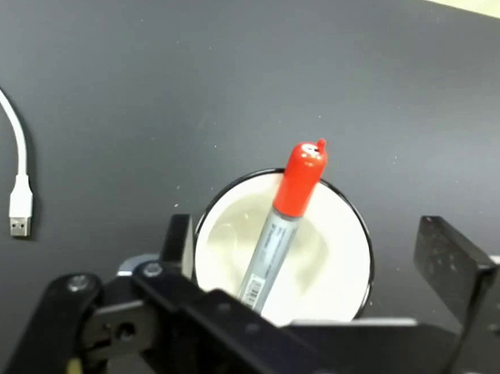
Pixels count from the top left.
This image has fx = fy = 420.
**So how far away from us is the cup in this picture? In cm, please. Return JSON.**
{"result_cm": 20.1}

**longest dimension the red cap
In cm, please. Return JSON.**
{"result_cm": 3.4}

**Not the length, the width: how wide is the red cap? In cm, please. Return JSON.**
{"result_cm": 1.5}

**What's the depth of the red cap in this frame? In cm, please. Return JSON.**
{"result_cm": 17.8}

